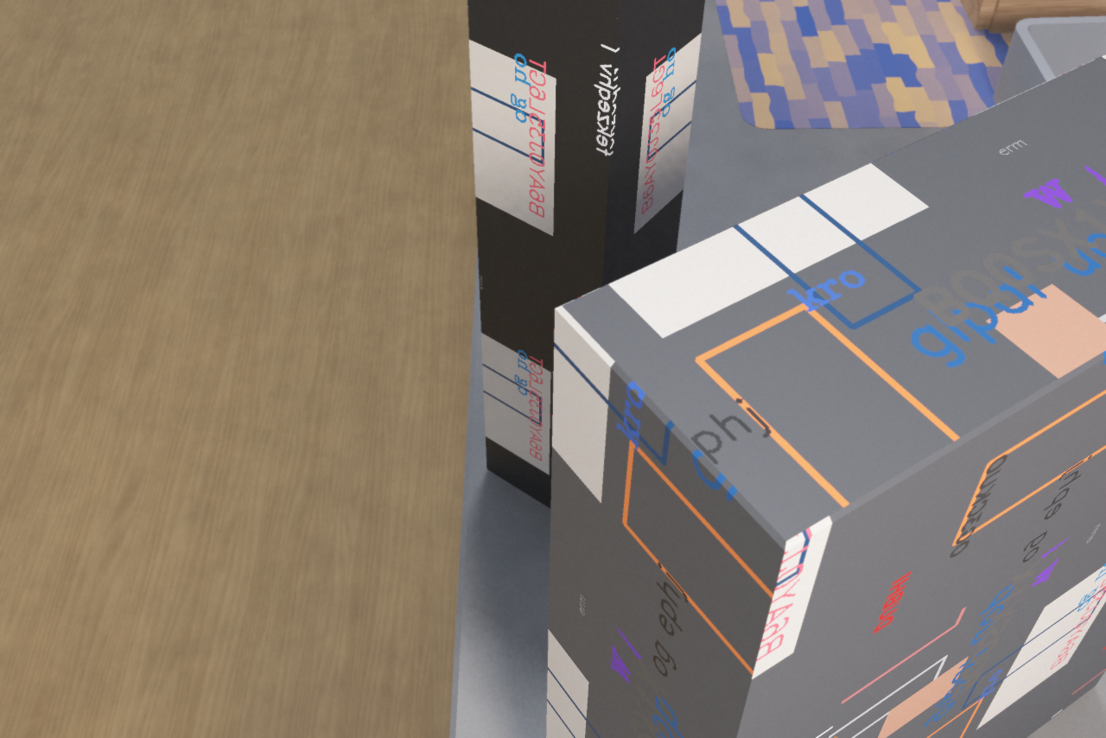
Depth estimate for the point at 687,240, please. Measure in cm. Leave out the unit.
53.2
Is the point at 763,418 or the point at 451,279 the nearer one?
point at 763,418
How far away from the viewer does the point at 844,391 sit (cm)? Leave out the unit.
19.3
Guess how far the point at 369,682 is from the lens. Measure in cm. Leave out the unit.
143.3
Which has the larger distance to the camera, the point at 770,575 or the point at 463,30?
point at 463,30
